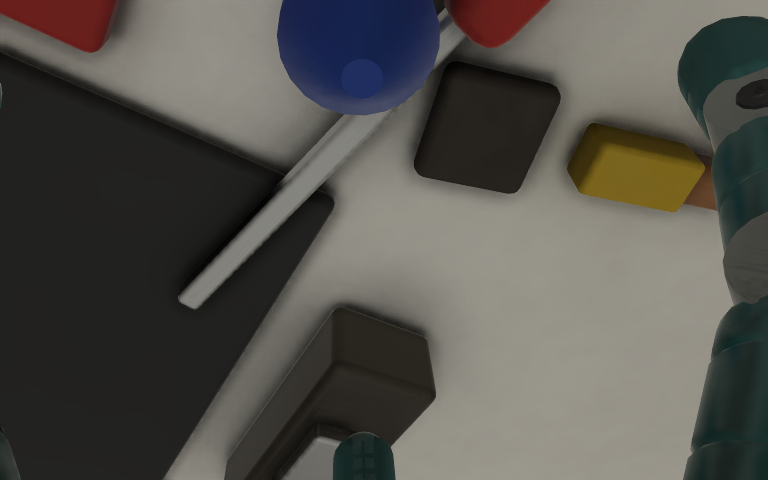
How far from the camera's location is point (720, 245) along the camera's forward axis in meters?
0.32

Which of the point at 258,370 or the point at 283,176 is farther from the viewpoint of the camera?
the point at 258,370

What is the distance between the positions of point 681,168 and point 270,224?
0.579ft

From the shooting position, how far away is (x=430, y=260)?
0.32m

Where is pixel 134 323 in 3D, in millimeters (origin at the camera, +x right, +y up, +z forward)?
(-127, -42, 316)

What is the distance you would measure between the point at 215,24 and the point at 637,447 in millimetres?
382

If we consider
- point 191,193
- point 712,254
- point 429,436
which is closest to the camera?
point 191,193

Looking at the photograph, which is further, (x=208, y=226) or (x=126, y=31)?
(x=208, y=226)

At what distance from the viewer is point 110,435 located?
0.37 meters

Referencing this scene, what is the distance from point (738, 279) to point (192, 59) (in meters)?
0.23

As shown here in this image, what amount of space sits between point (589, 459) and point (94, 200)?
360 mm

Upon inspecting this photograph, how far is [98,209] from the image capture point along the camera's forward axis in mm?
272

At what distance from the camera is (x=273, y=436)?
0.34 meters

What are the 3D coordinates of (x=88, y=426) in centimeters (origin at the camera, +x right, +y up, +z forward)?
(-17.3, -10.9, 36.4)

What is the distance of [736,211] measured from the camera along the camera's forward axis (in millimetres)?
72

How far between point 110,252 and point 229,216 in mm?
60

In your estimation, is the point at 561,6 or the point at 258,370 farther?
the point at 258,370

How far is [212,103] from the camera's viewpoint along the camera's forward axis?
256 mm

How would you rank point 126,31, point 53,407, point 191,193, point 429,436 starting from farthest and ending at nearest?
point 429,436, point 53,407, point 191,193, point 126,31

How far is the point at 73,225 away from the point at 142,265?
3.5 cm

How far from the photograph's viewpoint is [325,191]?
286 millimetres

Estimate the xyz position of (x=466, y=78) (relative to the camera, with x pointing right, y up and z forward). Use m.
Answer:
(0.032, 0.063, 0.243)

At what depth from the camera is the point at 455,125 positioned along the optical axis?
25.4cm
